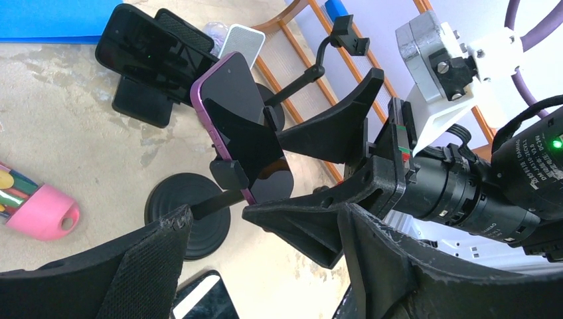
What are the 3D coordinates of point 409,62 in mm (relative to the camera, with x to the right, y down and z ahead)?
(67, -53, 152)

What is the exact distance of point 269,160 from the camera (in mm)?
247

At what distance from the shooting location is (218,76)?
19.1 cm

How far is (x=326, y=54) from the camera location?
0.78 m

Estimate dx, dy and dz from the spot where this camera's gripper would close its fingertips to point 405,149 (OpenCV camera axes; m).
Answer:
(0.079, -0.033, 0.021)

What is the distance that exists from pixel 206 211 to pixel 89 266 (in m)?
0.26

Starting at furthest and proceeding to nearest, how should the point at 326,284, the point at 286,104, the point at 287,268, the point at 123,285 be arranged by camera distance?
the point at 286,104, the point at 326,284, the point at 287,268, the point at 123,285

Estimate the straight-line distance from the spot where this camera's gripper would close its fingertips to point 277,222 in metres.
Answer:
0.07

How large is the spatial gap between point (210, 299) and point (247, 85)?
10.36 inches

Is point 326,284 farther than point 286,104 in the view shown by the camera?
No

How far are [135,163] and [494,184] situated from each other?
1.176 ft

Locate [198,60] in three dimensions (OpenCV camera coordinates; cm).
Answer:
(-10.3, -11.9, 33.5)

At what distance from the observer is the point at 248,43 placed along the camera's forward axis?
0.41 meters

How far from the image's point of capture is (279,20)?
24.17 inches

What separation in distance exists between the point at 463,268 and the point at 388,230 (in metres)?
0.04

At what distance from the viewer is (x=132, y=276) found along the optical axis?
3.54 inches

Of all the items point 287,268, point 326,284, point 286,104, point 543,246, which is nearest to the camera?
point 543,246

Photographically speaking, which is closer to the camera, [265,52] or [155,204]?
[155,204]

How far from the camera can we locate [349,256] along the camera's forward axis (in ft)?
0.45

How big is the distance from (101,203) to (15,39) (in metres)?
0.19

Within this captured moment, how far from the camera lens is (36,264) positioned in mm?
252

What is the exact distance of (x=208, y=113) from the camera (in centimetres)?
18.0

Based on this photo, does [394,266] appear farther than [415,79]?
No

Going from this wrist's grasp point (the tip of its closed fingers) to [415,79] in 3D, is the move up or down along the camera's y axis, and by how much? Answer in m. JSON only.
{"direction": "up", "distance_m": 0.071}

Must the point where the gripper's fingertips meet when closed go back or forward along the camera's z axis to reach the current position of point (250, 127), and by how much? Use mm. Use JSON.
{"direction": "forward", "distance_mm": 74}

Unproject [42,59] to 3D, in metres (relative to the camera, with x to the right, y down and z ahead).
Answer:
(-0.267, -0.113, 0.311)

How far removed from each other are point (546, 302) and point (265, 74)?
0.56 metres
